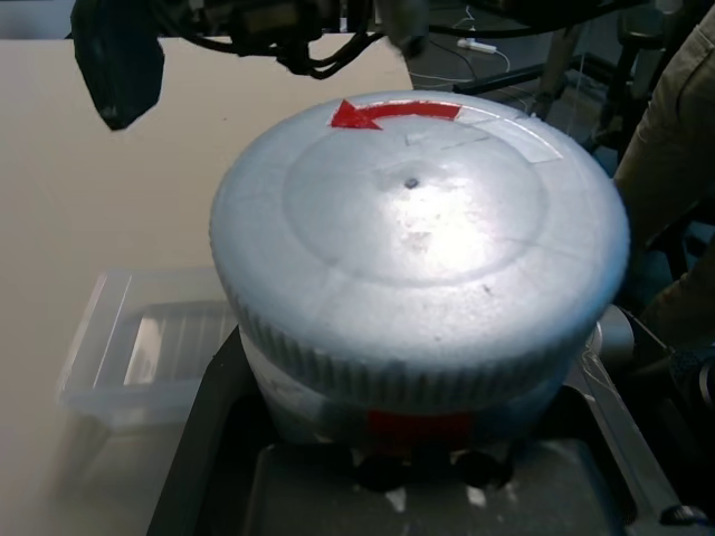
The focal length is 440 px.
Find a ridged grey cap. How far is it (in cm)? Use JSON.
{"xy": [416, 262], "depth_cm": 5.9}
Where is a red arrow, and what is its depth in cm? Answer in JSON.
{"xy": [349, 116], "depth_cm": 8.0}
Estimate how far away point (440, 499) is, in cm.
6.0
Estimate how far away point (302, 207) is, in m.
0.066
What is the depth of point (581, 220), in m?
0.063
